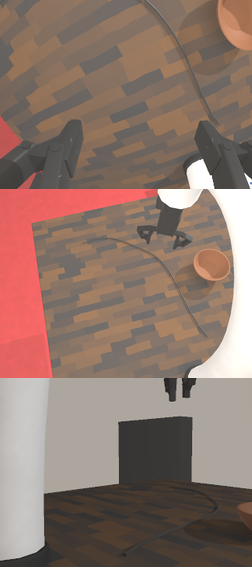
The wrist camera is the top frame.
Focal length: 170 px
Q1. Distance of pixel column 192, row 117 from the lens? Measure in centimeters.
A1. It's 34.8 centimeters away.

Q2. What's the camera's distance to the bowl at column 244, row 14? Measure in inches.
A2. It's 9.5 inches away.

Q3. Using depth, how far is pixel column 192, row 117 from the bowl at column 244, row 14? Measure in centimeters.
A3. Around 23.7 centimeters, point to point.

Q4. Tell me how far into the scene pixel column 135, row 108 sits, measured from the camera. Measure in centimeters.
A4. 34.2 centimeters or so.

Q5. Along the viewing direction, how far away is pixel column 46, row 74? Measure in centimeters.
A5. Pixel column 46, row 74 sits about 31.4 centimeters away.

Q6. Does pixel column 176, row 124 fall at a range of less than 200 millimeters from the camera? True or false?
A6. False

